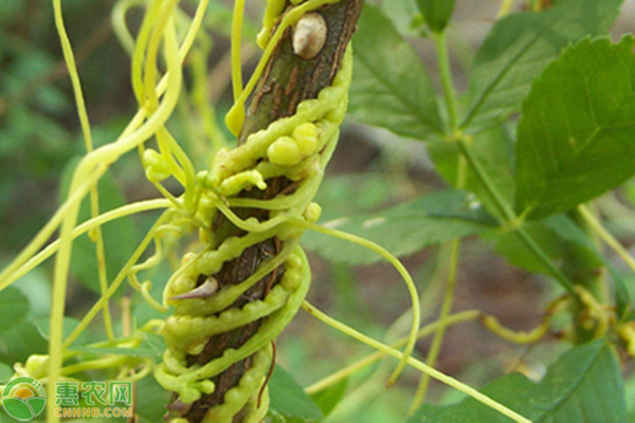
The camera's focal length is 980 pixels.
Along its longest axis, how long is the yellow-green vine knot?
about 6.8 cm
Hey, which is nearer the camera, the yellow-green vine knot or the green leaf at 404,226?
the yellow-green vine knot
